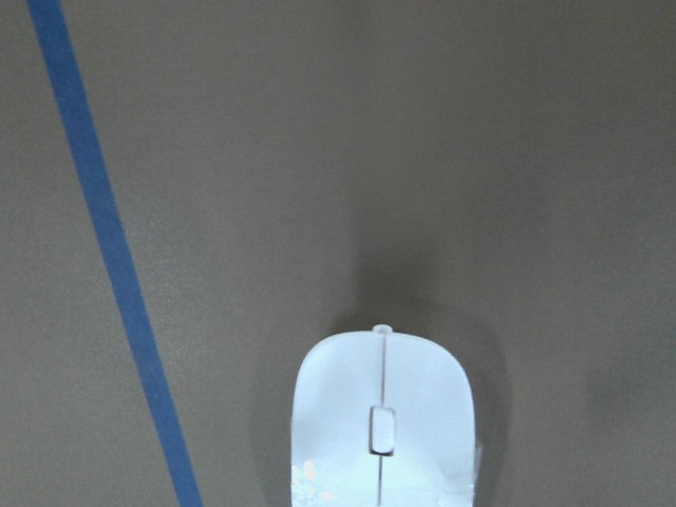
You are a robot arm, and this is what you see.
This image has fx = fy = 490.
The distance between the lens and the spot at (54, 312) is 0.182 metres.
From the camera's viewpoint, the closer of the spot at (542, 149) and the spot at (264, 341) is the spot at (542, 149).
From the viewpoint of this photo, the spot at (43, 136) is 0.157 metres away.
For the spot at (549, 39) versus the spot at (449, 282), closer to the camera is the spot at (549, 39).
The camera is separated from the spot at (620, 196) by 0.144 metres.
